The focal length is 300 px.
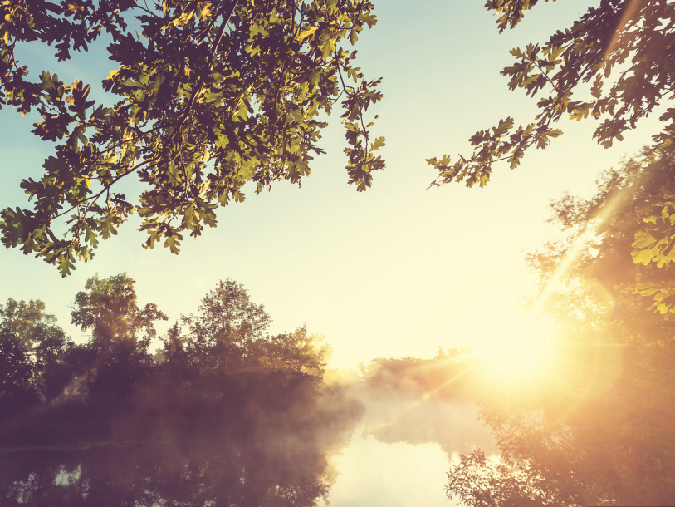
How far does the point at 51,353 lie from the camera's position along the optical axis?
84.9 ft

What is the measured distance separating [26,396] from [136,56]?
2907cm

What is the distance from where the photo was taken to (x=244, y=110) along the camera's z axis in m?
3.36

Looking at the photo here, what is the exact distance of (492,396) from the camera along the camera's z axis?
1218cm

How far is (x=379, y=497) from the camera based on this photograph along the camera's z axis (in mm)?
12259

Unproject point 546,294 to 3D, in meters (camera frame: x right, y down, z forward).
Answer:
(10.72, 2.09, 14.66)

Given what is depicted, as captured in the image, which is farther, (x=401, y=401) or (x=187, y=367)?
(x=401, y=401)

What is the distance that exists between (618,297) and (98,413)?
96.0ft

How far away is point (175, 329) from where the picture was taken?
25.8m

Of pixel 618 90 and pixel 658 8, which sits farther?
pixel 618 90

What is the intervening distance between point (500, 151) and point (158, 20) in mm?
3401

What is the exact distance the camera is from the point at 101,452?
17916 mm

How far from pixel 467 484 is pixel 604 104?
12.2m

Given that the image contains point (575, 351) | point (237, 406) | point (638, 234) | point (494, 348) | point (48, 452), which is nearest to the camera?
point (638, 234)

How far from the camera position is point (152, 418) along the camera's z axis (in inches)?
866

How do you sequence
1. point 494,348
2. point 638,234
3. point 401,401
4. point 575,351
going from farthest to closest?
point 401,401 → point 494,348 → point 575,351 → point 638,234

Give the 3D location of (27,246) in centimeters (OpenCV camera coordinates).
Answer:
(-252, -6, 269)

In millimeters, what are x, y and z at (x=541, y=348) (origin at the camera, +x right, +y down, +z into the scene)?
(8880, 4107, 12448)

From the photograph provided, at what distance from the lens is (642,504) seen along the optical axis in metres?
6.84

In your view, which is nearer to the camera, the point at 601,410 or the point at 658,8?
the point at 658,8

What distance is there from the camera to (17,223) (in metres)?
2.59

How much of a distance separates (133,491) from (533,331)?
1847 centimetres

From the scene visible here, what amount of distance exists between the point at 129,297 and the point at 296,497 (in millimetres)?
27245
